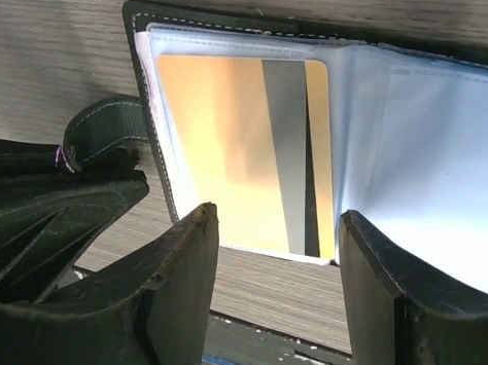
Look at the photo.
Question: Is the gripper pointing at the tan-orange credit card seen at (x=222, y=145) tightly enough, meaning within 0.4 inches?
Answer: No

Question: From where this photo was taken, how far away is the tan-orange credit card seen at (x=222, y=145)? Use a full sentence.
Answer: In this image, the depth of the tan-orange credit card seen at (x=222, y=145) is roughly 6 inches.

